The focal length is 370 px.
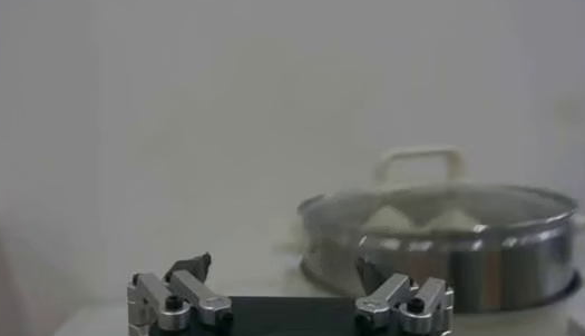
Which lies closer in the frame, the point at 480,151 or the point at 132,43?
the point at 132,43

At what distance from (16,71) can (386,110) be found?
583 millimetres

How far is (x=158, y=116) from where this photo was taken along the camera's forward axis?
1.883 ft

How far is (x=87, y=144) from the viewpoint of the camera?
0.567 meters

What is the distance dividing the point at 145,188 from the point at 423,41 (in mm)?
509

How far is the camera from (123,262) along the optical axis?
60.9 cm

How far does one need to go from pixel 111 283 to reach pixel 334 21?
0.573 meters

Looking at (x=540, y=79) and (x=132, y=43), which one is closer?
(x=132, y=43)

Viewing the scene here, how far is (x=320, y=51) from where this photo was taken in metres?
0.585

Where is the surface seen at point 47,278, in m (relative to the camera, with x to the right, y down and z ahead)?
(-0.424, 0.191, 0.600)

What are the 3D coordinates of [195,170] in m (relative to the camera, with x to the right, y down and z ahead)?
(-0.162, 0.005, 0.604)

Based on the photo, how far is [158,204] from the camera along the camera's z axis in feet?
1.984

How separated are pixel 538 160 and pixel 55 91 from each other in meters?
0.815

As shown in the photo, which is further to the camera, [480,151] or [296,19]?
[480,151]

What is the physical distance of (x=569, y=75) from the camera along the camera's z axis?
25.35 inches

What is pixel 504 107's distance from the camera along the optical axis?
0.641 m

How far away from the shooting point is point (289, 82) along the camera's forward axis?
0.590 metres
